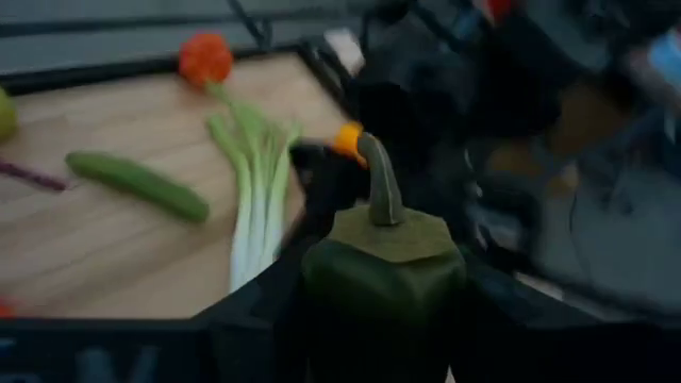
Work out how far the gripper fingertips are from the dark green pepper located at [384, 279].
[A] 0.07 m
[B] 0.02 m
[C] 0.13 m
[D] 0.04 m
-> [D]
